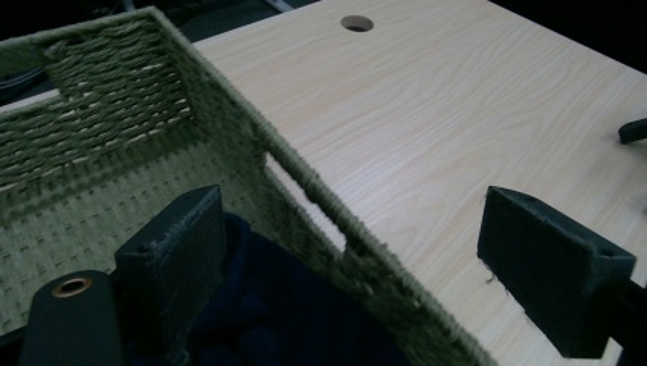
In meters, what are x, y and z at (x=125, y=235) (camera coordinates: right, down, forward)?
(-0.152, 0.040, 0.252)

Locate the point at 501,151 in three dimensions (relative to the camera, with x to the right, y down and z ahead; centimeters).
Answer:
(19.1, -3.4, 35.5)

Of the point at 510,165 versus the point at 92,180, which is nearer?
the point at 92,180

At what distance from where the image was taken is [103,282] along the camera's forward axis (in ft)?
0.200

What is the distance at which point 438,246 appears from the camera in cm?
28.1

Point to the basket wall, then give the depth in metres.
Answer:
(305, 183), 0.166 metres

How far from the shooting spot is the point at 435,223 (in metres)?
0.294

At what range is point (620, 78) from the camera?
1.500 feet

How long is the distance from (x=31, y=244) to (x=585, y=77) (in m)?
0.644

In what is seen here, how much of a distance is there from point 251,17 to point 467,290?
5.874 ft

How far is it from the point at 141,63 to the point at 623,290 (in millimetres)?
312

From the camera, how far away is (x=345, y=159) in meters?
0.331

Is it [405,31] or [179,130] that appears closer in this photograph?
[179,130]

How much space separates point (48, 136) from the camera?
0.260 meters

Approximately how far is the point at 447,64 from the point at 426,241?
0.908 feet

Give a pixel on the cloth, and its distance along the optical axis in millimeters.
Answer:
(283, 313), 195 millimeters

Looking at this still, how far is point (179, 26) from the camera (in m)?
1.614

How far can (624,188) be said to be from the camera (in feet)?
1.109

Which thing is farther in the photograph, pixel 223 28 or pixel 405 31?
pixel 223 28
